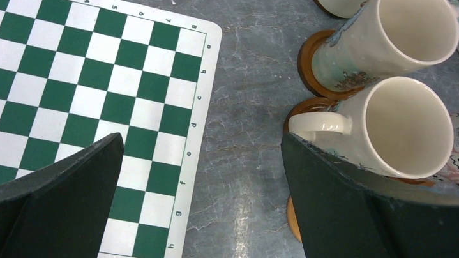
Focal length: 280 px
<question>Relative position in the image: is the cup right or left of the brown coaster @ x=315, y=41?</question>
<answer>right</answer>
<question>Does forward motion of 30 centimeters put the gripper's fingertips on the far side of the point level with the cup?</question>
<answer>Yes</answer>
